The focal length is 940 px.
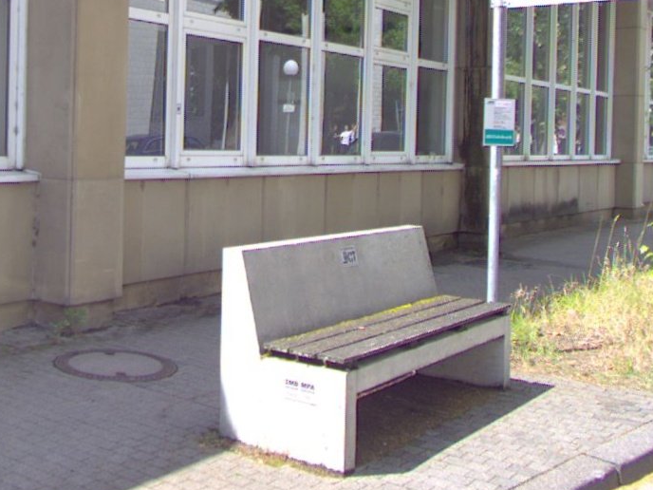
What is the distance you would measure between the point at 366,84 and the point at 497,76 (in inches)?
66.9

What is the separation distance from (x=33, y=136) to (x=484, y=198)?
774 cm

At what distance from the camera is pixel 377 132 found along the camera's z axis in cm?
1118

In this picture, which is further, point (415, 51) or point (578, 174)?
point (578, 174)

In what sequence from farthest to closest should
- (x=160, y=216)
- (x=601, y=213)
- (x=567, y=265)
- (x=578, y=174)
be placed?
(x=601, y=213) → (x=578, y=174) → (x=567, y=265) → (x=160, y=216)

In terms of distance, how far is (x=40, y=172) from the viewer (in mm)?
6241

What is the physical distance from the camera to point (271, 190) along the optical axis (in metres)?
8.97

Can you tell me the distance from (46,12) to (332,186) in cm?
438

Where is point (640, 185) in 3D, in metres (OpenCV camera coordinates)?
(5.69, -1.16, 19.60)

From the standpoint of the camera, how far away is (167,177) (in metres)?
7.55

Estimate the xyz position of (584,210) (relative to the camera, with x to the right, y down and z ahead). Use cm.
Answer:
(428, -64, 1781)

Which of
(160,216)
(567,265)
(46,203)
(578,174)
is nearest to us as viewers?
(46,203)

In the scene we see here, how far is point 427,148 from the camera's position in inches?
514

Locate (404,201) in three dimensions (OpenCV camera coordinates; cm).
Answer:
(86, -49, 1146)

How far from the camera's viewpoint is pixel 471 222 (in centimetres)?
1300

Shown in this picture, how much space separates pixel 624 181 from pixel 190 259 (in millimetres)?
13592

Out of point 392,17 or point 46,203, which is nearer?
point 46,203

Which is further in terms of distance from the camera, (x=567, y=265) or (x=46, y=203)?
(x=567, y=265)

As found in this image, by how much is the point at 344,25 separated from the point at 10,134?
7919mm

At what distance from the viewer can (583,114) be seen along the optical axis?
18357mm

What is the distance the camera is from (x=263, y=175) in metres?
8.79

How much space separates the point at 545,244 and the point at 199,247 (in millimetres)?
7137

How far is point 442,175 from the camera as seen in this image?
40.6 ft
